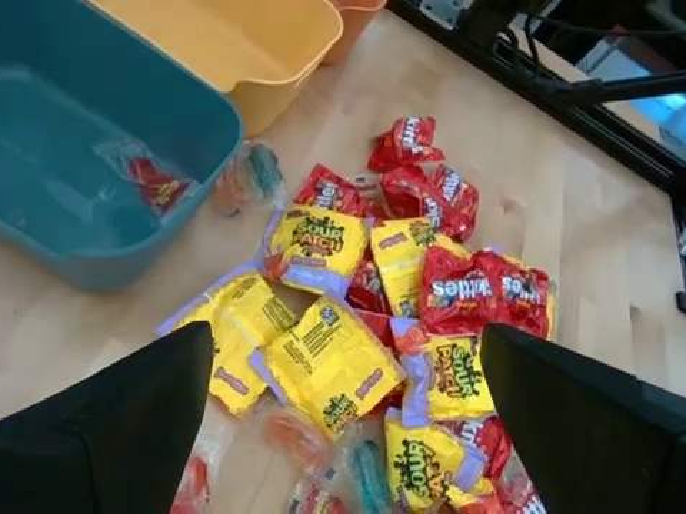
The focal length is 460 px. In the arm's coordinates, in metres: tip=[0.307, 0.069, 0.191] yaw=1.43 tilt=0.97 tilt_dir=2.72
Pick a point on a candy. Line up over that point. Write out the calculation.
Candy: at (327, 366)
Where the gripper would land: (205, 466)
Gap right in the image ≈ 0.068 m
Gap up in the image ≈ 0.062 m
Image right, in the arm's axes = (cos(yaw), sin(yaw)) = (cos(1.43), sin(1.43)) = (0.140, 0.990)
Image up, in the arm's axes = (-sin(yaw), cos(yaw)) = (-0.990, 0.140)
Move = gap right × image right + gap up × image up = 0.068 × (0.140, 0.990) + 0.062 × (-0.990, 0.140) = (-0.052, 0.076) m
Target = tip + move = (0.307, 0.069) + (-0.052, 0.076) = (0.255, 0.145) m
Length of the move = √((-0.052)² + 0.076²) = 0.092 m
Lined up already (within 0.02 m)? 0.092 ≥ 0.02, so no
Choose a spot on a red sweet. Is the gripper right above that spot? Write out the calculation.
Red sweet: at (403, 143)
Where the gripper would land: (205, 466)
Gap right in the image ≈ 0.145 m
Gap up in the image ≈ 0.287 m
Image right, in the arm's axes = (cos(yaw), sin(yaw)) = (cos(1.43), sin(1.43)) = (0.140, 0.990)
Image up, in the arm's axes = (-sin(yaw), cos(yaw)) = (-0.990, 0.140)
Move = gap right × image right + gap up × image up = 0.145 × (0.140, 0.990) + 0.287 × (-0.990, 0.140) = (-0.264, 0.184) m
Target = tip + move = (0.307, 0.069) + (-0.264, 0.184) = (0.043, 0.253) m
Length of the move = √((-0.264)² + 0.184²) = 0.322 m
Lined up (within 0.02 m)? 0.322 ≥ 0.02, so no
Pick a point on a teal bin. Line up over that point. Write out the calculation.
Teal bin: at (3, 83)
Where the gripper would land: (205, 466)
Gap right in the image ≈ -0.176 m
Gap up in the image ≈ 0.240 m
Image right, in the arm's axes = (cos(yaw), sin(yaw)) = (cos(1.43), sin(1.43)) = (0.140, 0.990)
Image up, in the arm's axes = (-sin(yaw), cos(yaw)) = (-0.990, 0.140)
Move = gap right × image right + gap up × image up = -0.176 × (0.140, 0.990) + 0.240 × (-0.990, 0.140) = (-0.262, -0.141) m
Target = tip + move = (0.307, 0.069) + (-0.262, -0.141) = (0.045, -0.072) m
Length of the move = √((-0.262)² + (-0.141)²) = 0.298 m
Lined up already (within 0.02 m)? 0.298 ≥ 0.02, so no
